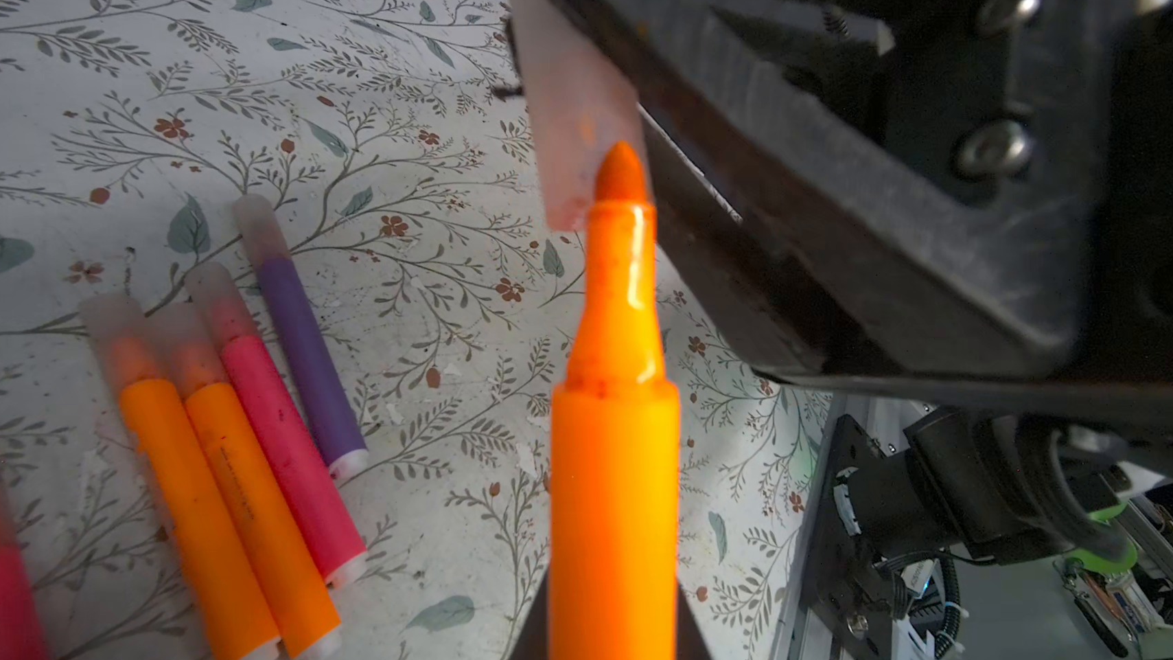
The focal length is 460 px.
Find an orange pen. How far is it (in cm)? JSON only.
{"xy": [616, 397], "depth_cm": 5.0}
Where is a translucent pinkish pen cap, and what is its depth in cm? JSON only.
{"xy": [255, 217], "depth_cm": 21.6}
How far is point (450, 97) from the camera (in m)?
0.367
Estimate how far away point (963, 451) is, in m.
0.285
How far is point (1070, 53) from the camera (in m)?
0.061
